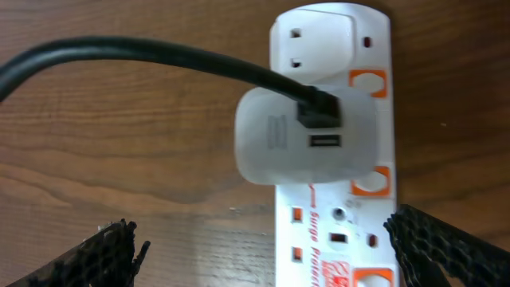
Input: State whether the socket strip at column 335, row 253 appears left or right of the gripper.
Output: right
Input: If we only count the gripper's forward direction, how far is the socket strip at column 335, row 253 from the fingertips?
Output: 3.1 cm
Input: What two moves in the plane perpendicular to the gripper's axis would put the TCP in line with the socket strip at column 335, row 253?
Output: 4.5 cm right / 4.3 cm down
